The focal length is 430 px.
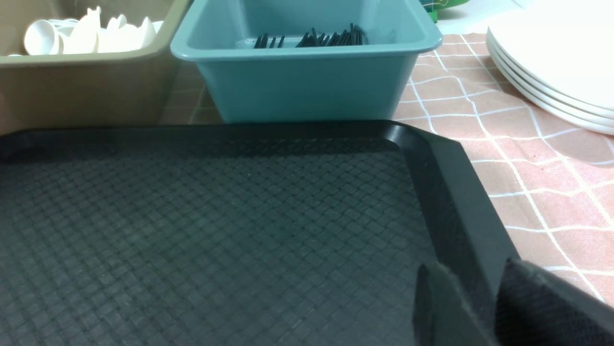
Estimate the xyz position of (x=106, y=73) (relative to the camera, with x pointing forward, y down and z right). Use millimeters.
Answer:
(391, -96, -188)

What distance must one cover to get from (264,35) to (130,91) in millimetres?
288

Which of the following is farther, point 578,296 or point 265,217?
point 265,217

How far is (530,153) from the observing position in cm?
40.4

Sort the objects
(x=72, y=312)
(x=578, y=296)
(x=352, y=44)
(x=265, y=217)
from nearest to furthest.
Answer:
(x=578, y=296) → (x=72, y=312) → (x=265, y=217) → (x=352, y=44)

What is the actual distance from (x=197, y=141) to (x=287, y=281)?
191 millimetres

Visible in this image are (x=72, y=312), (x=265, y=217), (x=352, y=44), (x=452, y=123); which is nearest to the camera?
(x=72, y=312)

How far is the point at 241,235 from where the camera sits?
335mm

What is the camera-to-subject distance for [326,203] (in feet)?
1.189

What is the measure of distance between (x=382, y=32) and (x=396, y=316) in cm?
39.9

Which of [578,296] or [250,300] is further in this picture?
[250,300]

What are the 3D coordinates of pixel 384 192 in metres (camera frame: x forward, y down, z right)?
(0.371, 0.010, 0.059)

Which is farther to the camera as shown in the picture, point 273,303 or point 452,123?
point 452,123

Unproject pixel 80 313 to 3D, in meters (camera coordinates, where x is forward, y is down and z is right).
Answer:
(0.281, 0.085, -0.151)

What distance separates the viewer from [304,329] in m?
0.270

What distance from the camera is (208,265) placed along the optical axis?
1.023 feet

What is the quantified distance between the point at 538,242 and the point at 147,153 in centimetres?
34.5

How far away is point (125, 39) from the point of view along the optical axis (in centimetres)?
52.8

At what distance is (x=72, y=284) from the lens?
30.0 centimetres

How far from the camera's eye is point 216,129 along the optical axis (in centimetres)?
42.4

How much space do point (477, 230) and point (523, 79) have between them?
21.9cm

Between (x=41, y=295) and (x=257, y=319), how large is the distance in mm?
148

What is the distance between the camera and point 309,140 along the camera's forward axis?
1.410 ft
